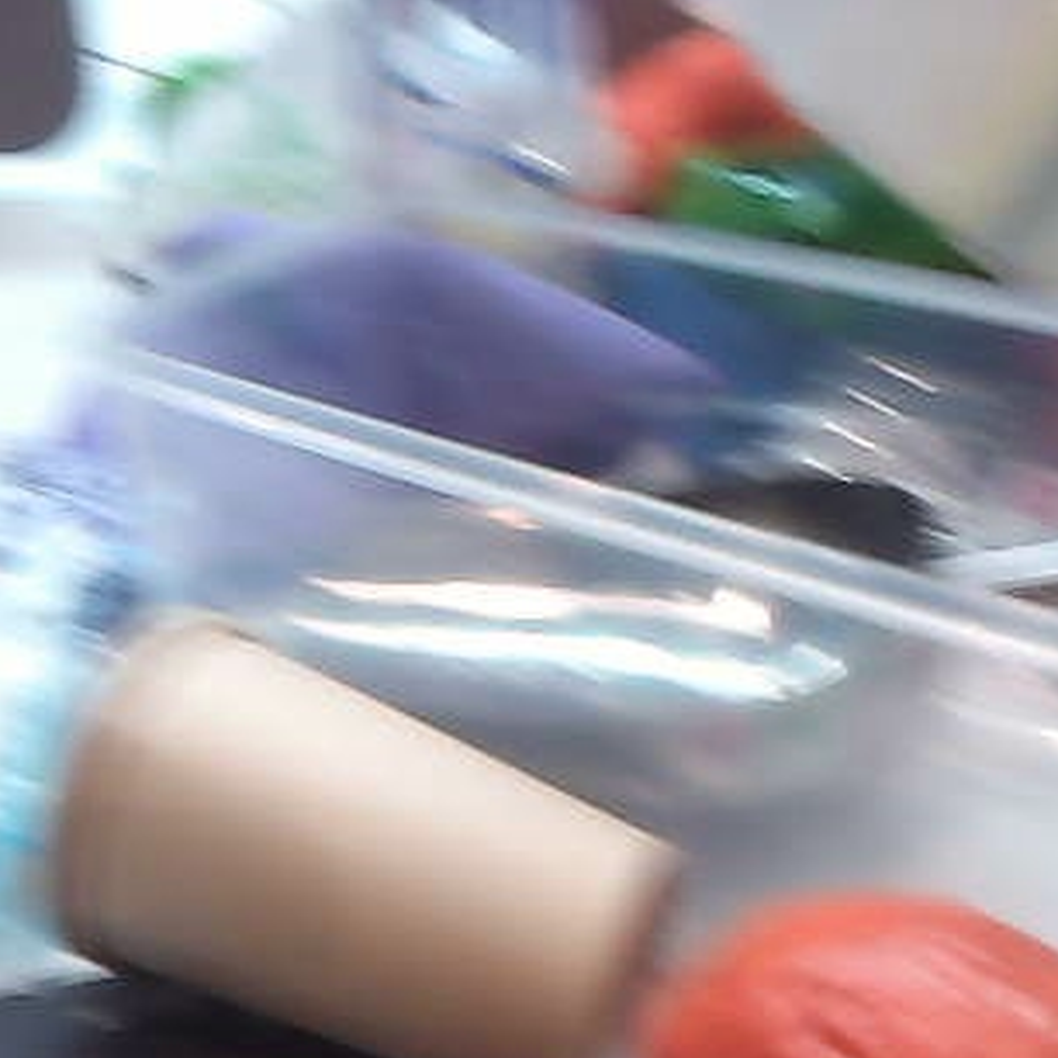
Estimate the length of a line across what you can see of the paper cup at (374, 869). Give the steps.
True size: about 5.7 cm
Endpoints: (303, 1027), (437, 731)
Size in pixels = sqrt((437 - 303)^2 + (1027 - 731)^2) = 325 px
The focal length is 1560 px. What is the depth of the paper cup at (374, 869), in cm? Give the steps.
Distance = focal length * true size / size in pixels = 1560 * 5.7 / 325 = 27.4 cm
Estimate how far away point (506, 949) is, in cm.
25.7
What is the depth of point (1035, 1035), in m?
0.209
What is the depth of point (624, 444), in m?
0.435
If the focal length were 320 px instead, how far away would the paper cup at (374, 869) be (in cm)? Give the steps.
Distance = focal length * true size / size in pixels = 320 * 5.7 / 325 = 5.6 cm
